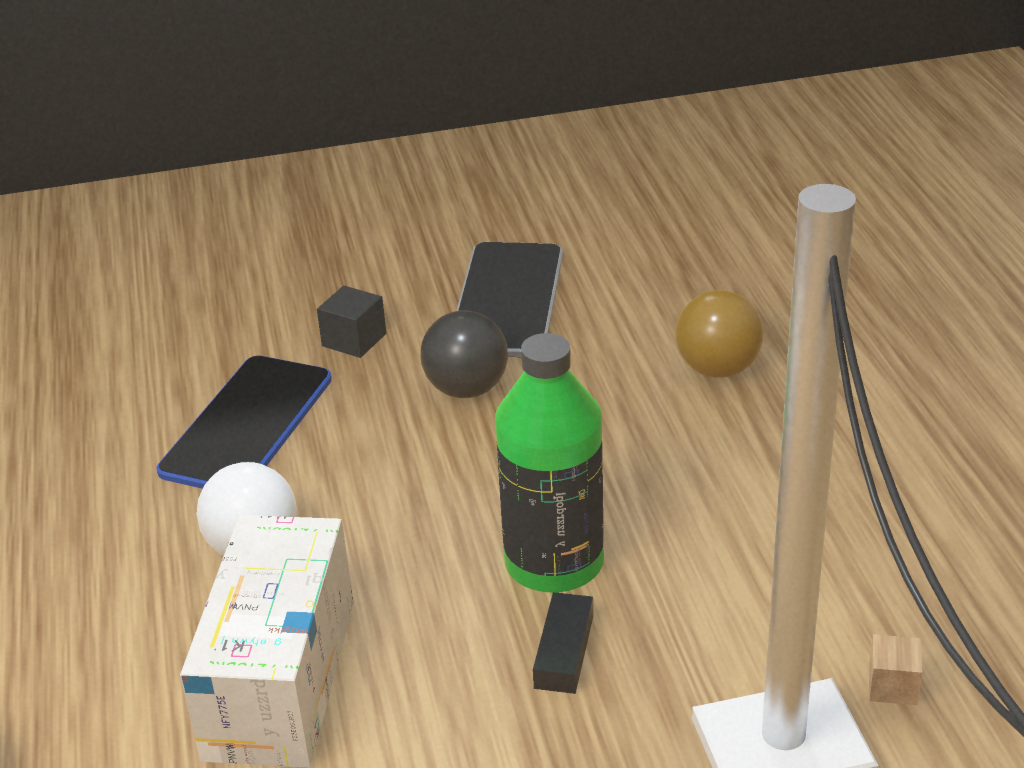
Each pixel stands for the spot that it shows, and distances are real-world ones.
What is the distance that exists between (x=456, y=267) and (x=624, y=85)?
1.097 ft

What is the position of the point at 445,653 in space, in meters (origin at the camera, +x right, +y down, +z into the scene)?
(-0.042, 0.171, 1.032)

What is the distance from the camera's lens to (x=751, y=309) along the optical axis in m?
1.225

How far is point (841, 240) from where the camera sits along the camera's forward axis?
0.734m

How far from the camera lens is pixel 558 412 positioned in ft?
3.273

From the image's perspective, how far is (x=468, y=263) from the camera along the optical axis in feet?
4.598

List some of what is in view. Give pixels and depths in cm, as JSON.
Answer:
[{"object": "block", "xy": [351, 321], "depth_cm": 127.6}, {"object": "ball", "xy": [241, 499], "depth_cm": 106.8}]

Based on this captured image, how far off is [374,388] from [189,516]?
18.8 centimetres

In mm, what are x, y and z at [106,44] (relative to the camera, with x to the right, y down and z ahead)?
(-367, -307, 1474)

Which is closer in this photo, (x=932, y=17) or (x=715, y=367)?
(x=715, y=367)

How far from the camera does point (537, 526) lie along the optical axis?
1.039 metres

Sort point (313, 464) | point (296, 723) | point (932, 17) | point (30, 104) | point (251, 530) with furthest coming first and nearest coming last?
point (932, 17) → point (30, 104) → point (313, 464) → point (251, 530) → point (296, 723)

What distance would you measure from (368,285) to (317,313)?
3.91 inches

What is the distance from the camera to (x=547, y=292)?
1345mm

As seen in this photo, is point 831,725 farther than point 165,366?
No

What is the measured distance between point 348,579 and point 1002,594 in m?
0.423

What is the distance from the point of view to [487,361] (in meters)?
1.208

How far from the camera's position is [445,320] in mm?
1218
